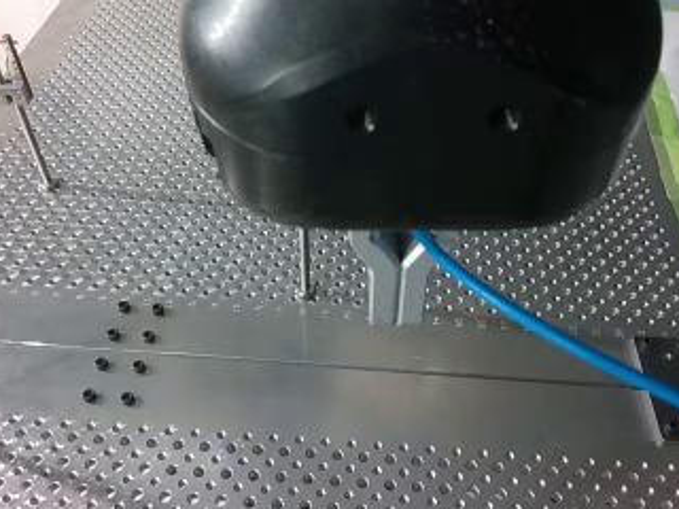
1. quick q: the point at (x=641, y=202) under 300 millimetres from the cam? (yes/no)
No.
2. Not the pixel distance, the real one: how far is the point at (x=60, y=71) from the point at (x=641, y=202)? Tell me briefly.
I'd say 715 millimetres.
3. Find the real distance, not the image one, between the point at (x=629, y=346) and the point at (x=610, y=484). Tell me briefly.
~135 millimetres
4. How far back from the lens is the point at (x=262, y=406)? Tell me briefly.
Maybe 510 millimetres.
